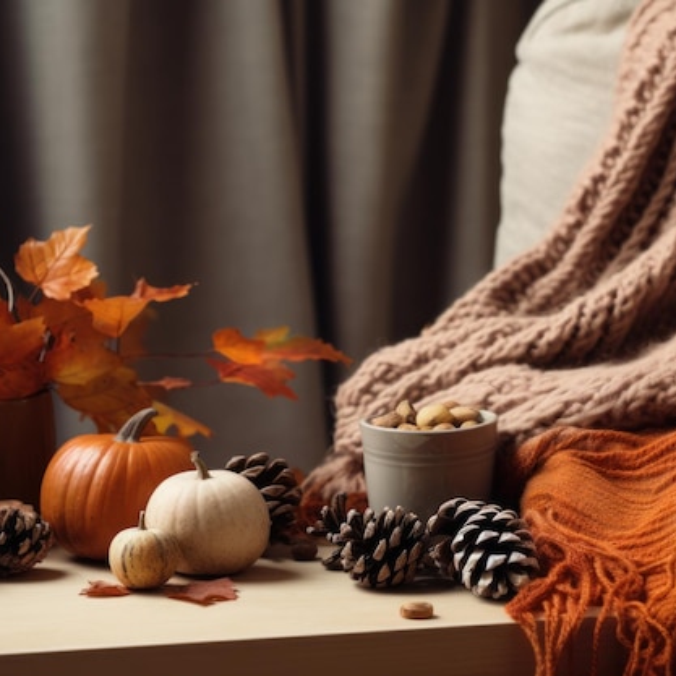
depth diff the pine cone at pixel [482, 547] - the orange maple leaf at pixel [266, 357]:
-0.26 m
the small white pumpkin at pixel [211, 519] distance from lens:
1.20 m
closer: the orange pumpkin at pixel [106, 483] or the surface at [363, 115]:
the orange pumpkin at pixel [106, 483]
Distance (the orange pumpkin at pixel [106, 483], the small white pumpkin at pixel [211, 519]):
0.09 m
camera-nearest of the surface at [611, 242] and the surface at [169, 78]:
the surface at [611, 242]
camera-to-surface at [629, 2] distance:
1.58 m
